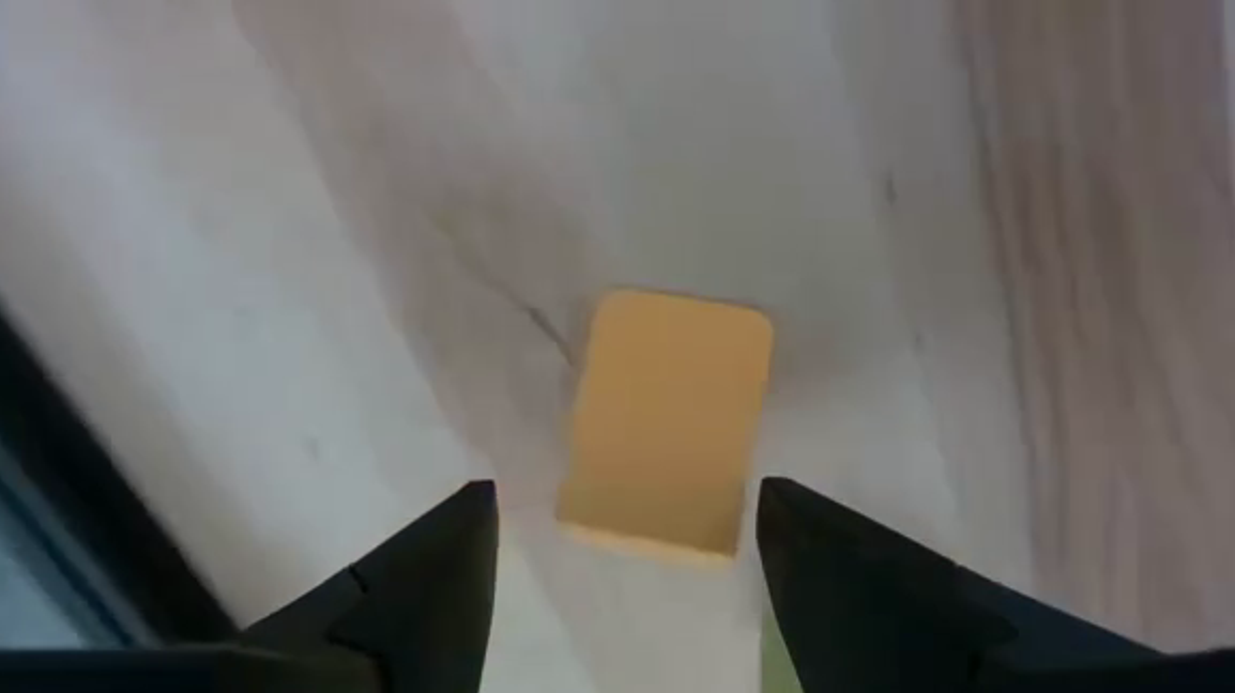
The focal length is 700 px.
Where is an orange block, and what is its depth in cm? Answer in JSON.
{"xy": [668, 420], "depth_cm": 12.2}
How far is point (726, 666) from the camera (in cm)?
16.7
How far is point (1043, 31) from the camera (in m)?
0.098
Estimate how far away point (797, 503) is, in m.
0.094
